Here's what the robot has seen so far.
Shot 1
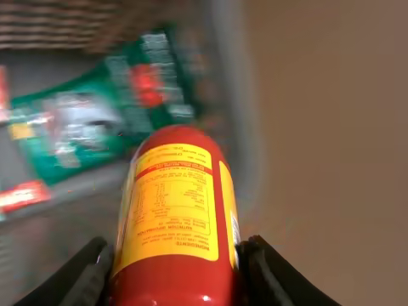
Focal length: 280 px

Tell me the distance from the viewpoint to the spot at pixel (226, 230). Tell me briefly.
The camera is 8.5 centimeters from the spot at pixel (226, 230).
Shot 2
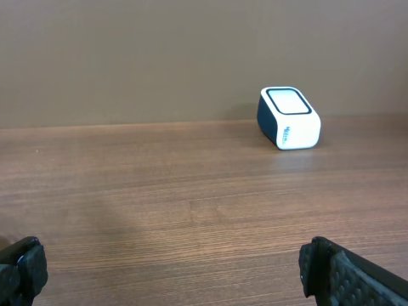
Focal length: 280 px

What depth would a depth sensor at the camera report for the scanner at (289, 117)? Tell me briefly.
The camera is 52.0 centimeters from the scanner at (289, 117).
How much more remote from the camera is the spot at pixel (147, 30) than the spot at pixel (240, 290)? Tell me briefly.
Close to 25.0 centimeters.
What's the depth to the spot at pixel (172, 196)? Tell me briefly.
Roughly 39.3 centimeters.
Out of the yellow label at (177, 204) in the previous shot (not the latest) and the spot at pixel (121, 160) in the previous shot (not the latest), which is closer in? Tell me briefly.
Looks like the yellow label at (177, 204) in the previous shot (not the latest).
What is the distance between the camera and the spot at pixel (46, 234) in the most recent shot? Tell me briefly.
Looks like 30.8 centimeters.
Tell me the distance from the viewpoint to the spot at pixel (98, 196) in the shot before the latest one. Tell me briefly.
The depth is 40.6 centimeters.
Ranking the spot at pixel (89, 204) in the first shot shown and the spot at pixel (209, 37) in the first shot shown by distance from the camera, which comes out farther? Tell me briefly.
Looks like the spot at pixel (89, 204) in the first shot shown.
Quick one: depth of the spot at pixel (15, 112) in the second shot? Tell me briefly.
53.3 centimeters or so.
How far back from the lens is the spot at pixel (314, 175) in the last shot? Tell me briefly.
46.8 centimeters or so.
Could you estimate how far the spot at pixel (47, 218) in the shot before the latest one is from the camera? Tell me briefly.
Approximately 35.6 centimeters.
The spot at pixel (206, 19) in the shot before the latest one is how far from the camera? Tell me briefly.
It's roughly 30.2 centimeters from the lens.
